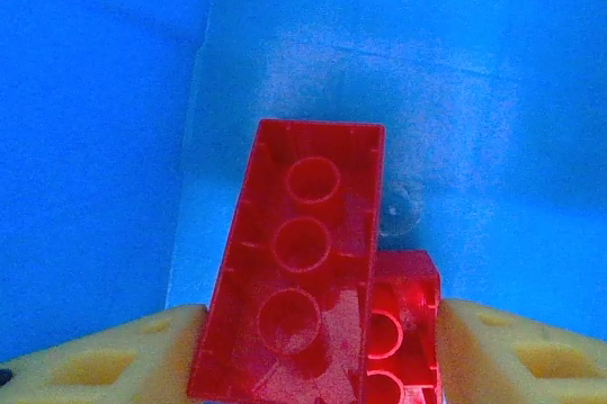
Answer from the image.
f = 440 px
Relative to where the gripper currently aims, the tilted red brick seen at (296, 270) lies 0.005m left and 0.015m up.
